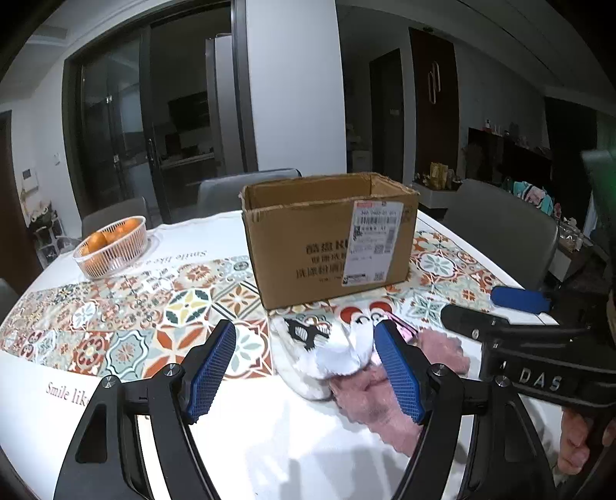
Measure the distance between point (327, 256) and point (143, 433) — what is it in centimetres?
31.7

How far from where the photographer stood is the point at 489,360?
0.071 meters

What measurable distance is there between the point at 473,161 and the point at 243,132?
247.5cm

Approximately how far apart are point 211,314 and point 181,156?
3562mm

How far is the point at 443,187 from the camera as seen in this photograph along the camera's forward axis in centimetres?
211.2

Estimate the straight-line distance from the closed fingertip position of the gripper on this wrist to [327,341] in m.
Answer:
0.127

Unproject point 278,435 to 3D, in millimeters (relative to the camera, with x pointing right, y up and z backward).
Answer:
(-26, -166, -181)

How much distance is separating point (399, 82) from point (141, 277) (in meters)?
3.112

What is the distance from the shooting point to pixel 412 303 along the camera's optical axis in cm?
32.4

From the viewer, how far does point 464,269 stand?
37.9cm

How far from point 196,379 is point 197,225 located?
0.662 metres

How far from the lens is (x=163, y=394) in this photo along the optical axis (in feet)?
0.198

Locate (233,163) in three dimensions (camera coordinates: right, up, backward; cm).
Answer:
(-49.8, 68.0, -149.1)

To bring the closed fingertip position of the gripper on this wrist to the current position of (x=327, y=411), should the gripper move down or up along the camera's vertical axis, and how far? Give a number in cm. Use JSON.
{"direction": "down", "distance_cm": 11.4}

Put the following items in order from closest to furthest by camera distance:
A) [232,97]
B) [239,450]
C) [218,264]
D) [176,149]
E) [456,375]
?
[456,375]
[239,450]
[218,264]
[232,97]
[176,149]

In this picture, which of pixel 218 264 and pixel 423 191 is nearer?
pixel 218 264

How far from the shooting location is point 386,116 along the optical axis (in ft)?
8.719

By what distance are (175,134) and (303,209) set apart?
373.5 cm

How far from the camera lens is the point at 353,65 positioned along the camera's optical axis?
269.1 cm

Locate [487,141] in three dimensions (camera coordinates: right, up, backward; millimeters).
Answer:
(2318, 1530, -2041)

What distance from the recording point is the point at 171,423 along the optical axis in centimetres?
5.0

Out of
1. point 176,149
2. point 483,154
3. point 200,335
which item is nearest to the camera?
point 200,335

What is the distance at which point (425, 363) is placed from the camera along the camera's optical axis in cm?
8.0

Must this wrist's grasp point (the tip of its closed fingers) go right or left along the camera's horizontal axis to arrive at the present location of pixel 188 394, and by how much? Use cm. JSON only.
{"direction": "left", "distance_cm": 4.0}

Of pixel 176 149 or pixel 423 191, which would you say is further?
pixel 176 149

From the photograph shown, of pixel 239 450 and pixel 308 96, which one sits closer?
pixel 239 450

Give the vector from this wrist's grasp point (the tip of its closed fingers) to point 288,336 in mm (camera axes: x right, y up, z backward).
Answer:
(-17, -39, -95)
